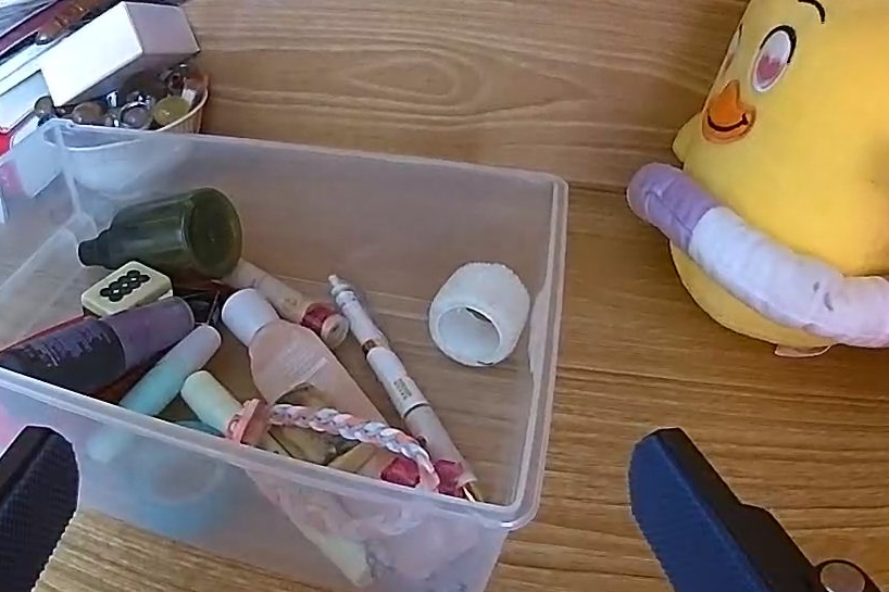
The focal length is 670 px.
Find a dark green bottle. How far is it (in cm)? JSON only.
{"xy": [189, 232], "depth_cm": 28.3}
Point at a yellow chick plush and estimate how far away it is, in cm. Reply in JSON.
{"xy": [811, 199], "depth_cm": 20.8}
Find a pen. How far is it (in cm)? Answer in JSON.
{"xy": [413, 404], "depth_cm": 24.8}
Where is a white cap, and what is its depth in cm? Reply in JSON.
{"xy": [250, 311], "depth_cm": 28.3}
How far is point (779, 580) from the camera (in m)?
0.061
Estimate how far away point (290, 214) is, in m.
0.310
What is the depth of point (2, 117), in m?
0.369
